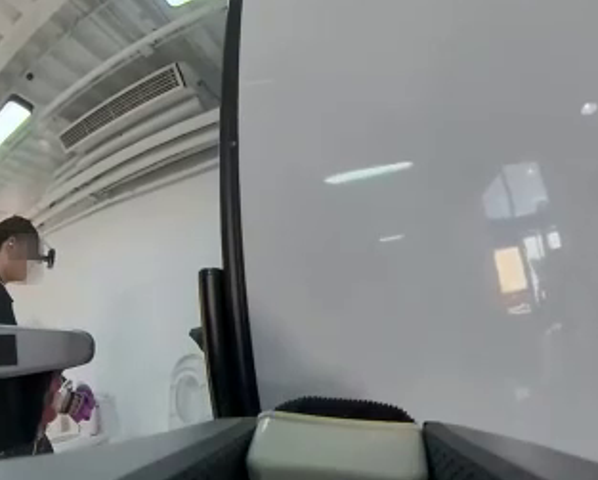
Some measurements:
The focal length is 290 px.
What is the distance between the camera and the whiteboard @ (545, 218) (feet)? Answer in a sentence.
I'd estimate 0.6 ft.

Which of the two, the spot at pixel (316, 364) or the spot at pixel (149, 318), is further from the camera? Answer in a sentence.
The spot at pixel (149, 318) is farther.

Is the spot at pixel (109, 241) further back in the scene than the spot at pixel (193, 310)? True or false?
True

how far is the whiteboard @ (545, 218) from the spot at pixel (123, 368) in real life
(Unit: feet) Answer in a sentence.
That's roughly 10.2 ft.

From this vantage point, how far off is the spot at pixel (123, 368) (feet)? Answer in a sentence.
I'd say 7.8 ft.

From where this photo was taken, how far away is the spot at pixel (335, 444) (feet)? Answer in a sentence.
Its depth is about 0.2 ft.

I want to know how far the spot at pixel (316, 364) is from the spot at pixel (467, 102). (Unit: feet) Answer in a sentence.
My estimate is 0.8 ft.

